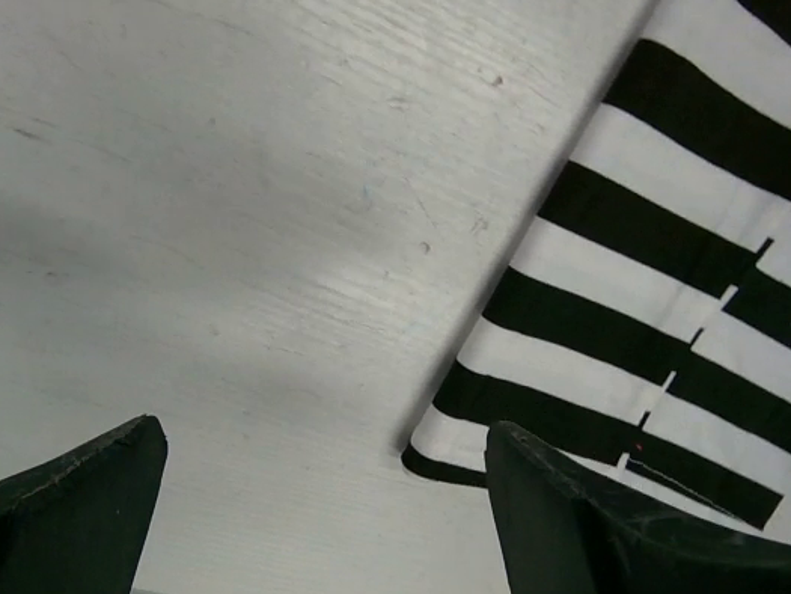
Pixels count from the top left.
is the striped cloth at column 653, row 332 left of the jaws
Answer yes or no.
no

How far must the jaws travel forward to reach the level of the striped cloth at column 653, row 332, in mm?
about 74 millimetres

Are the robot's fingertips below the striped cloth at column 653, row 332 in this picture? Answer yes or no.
yes

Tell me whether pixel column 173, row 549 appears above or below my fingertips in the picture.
below

